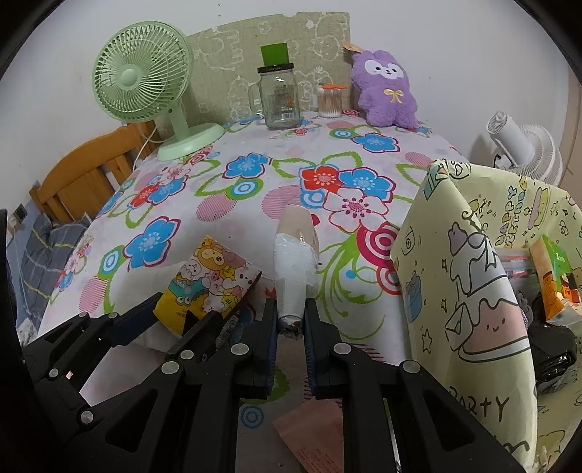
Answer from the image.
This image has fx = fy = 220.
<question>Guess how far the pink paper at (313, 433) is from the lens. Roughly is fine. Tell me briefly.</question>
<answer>Roughly 4 inches from the viewpoint.</answer>
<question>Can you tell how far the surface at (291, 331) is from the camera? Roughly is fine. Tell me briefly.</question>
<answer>That's 4 inches.</answer>
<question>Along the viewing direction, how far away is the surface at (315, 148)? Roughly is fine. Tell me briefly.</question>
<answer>That's 13 inches.</answer>
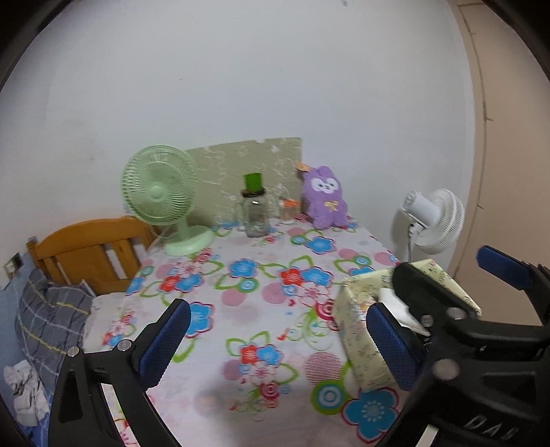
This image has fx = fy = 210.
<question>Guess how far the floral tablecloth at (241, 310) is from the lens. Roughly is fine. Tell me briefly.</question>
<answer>Roughly 15 inches from the viewpoint.</answer>
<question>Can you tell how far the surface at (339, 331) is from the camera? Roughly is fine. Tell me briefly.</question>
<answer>That's 13 inches.</answer>
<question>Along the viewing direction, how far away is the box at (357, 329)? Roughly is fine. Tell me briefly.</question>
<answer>That's 9 inches.</answer>
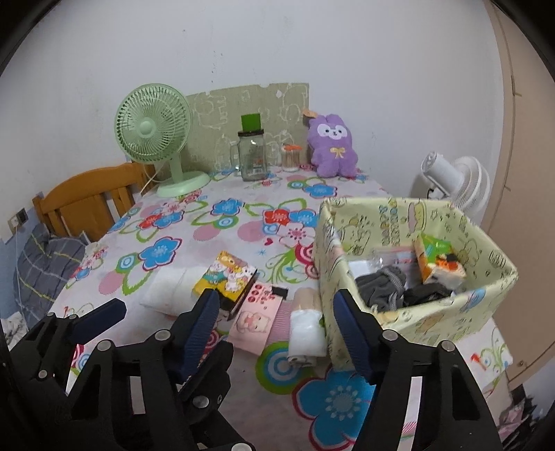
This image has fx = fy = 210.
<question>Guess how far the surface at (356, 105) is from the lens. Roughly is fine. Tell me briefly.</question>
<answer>Roughly 23 inches from the viewpoint.</answer>
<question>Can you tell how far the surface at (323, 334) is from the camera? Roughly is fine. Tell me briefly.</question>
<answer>That's 7 inches.</answer>
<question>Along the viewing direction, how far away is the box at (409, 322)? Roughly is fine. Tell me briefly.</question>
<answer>That's 4 inches.</answer>
